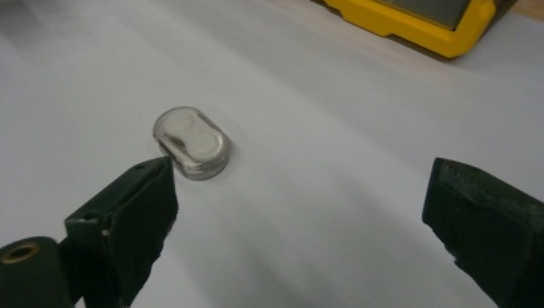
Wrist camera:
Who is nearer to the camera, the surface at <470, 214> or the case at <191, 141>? The surface at <470, 214> is closest.
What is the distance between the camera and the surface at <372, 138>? Maybe 22.5 centimetres.
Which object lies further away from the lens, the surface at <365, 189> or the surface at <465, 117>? That's the surface at <465, 117>.
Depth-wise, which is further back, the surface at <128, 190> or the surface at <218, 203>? the surface at <218, 203>
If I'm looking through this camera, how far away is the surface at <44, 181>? The camera is 21.2 centimetres from the surface at <44, 181>.
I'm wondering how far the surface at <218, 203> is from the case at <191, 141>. My estimate is 5.0 centimetres.
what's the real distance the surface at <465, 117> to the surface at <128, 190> I'd say 25.6 centimetres.
